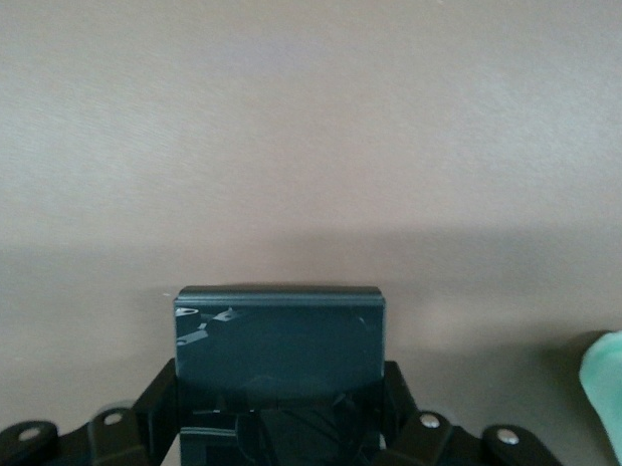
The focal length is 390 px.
* **the point at [63, 24] depth from viewpoint:** 15 centimetres
* **the point at [28, 222] depth from viewpoint:** 16 centimetres
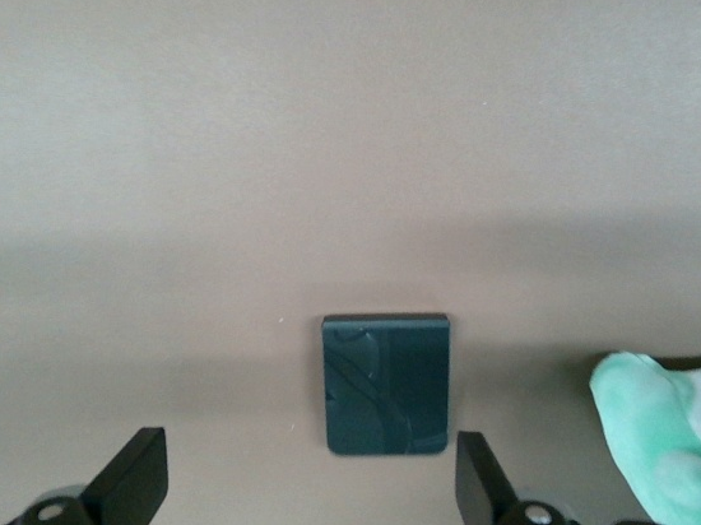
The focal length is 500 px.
* **the point at [15, 96] depth from viewpoint:** 27 centimetres
* **the point at [671, 310] depth from viewpoint:** 28 centimetres
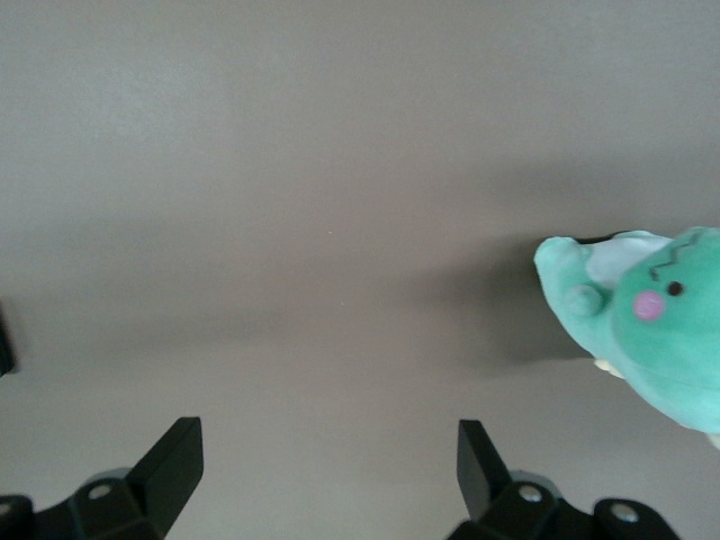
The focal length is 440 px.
* **the point at [606, 196] depth from viewpoint:** 38 centimetres
* **the point at [392, 359] depth from viewpoint:** 43 centimetres
